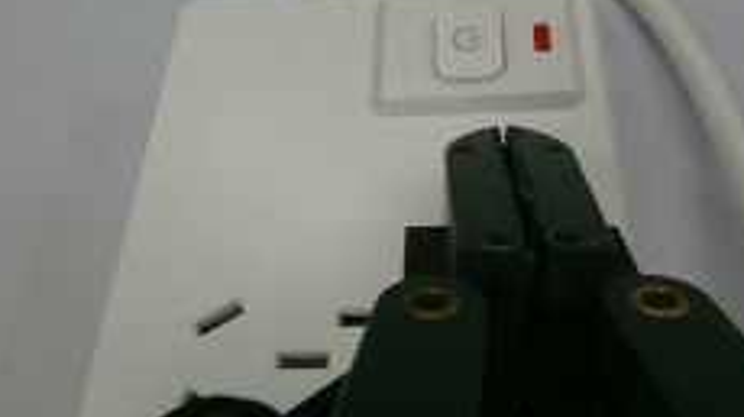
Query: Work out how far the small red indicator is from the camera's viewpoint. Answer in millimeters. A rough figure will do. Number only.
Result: 133
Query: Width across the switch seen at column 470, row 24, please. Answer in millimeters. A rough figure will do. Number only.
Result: 13
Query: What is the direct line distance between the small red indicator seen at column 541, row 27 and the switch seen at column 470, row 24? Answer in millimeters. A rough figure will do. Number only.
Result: 13
